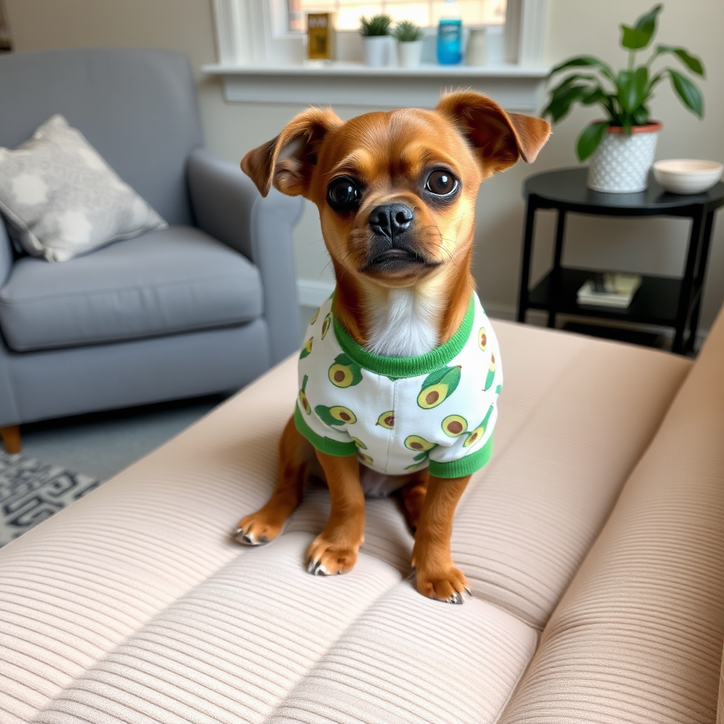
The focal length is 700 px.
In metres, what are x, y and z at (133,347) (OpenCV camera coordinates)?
(-0.65, -0.04, 1.98)

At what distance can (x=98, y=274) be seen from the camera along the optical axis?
1.92 metres

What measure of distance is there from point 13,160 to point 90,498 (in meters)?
1.37

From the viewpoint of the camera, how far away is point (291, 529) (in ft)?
3.69

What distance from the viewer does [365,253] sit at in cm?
87

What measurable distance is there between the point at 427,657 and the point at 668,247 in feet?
6.77

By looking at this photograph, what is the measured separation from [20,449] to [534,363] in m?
1.49

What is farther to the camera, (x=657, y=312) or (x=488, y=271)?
(x=488, y=271)

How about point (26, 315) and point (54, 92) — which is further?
point (54, 92)

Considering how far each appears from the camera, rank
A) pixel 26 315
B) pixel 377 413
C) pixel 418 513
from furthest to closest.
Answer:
1. pixel 26 315
2. pixel 418 513
3. pixel 377 413

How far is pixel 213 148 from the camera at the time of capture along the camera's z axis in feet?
10.5

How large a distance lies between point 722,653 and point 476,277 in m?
2.20

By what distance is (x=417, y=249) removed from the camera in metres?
0.86

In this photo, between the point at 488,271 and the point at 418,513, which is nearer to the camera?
the point at 418,513

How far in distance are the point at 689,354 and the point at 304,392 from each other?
187cm

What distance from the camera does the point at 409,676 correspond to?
2.61ft

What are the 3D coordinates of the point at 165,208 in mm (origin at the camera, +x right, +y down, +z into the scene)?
(-733, -573, 2588)

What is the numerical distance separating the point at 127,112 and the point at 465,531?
2.14m

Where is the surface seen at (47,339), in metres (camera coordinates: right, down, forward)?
(-0.85, -0.06, 1.87)

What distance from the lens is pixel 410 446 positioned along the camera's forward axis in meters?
0.97

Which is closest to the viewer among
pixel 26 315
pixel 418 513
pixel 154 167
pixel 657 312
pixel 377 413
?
pixel 377 413

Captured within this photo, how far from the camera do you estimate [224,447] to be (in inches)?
50.4

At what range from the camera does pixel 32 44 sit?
3.39 metres
